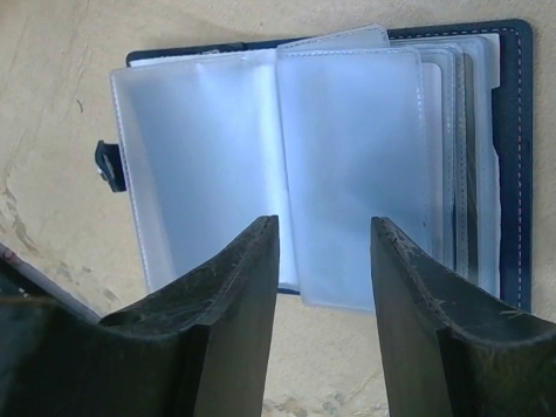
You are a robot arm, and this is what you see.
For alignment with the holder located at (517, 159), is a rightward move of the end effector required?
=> yes
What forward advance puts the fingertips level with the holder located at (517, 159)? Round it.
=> 0.02 metres
